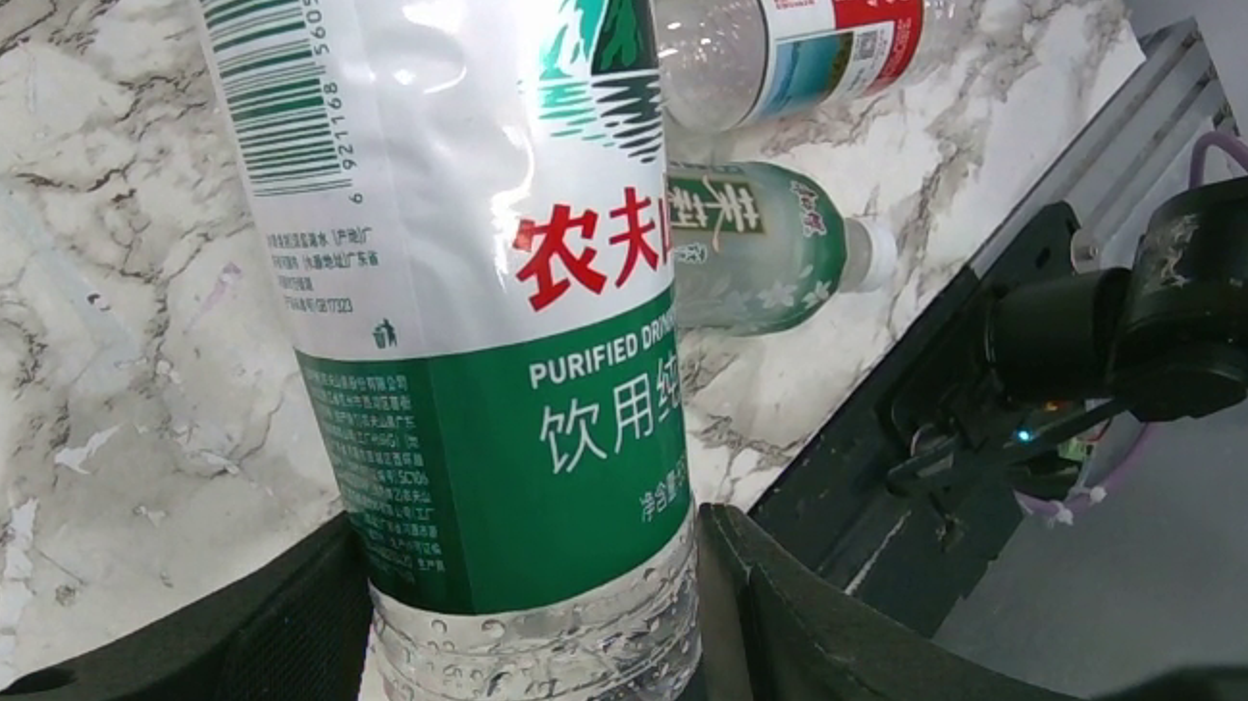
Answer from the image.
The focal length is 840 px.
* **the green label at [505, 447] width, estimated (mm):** 50
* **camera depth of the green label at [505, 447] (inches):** 4.2
